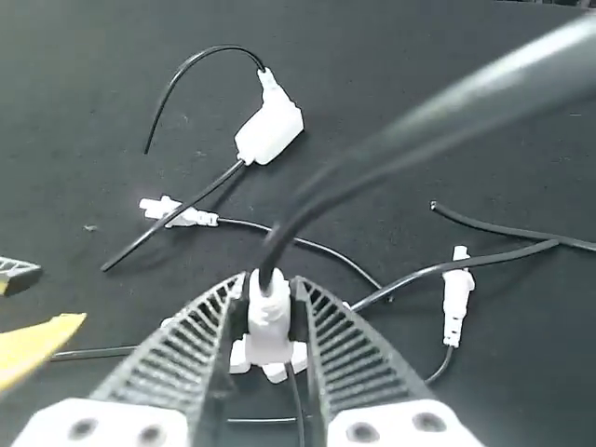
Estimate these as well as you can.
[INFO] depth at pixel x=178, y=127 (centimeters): 34.5
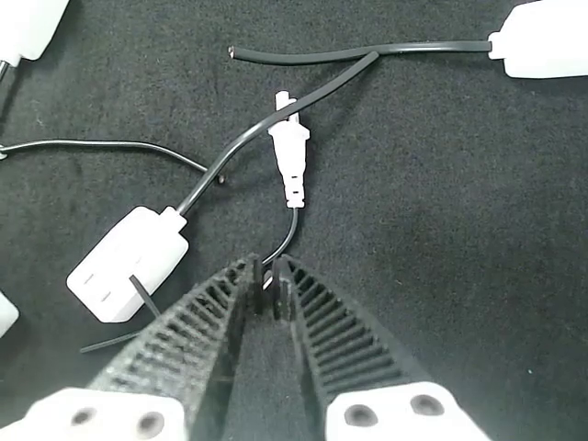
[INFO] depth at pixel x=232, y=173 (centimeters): 20.5
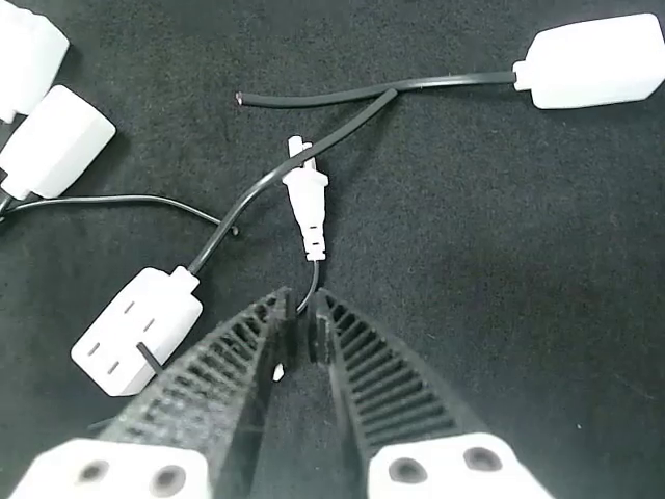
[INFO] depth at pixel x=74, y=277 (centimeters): 22.3
